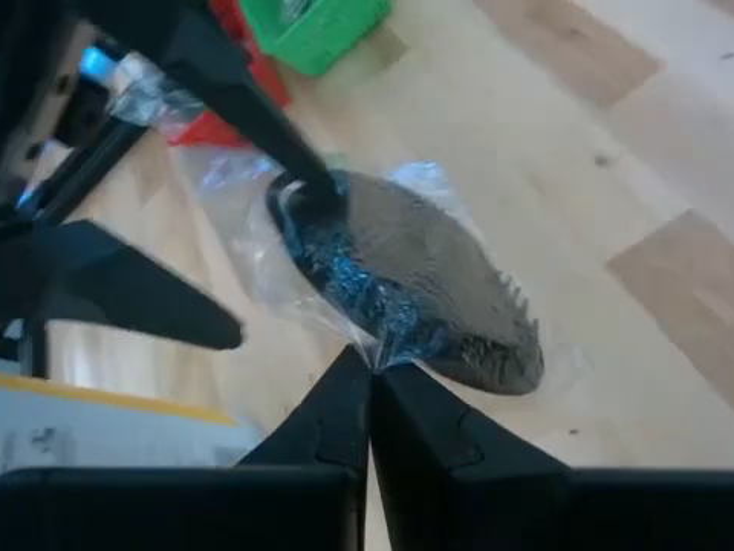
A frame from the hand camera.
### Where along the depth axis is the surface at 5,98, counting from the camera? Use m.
About 0.117 m

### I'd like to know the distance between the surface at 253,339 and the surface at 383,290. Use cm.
About 26.9 cm

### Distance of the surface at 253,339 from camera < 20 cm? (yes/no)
No

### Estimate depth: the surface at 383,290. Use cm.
About 12.0 cm

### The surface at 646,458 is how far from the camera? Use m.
About 0.223 m

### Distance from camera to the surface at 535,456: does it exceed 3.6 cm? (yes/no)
Yes

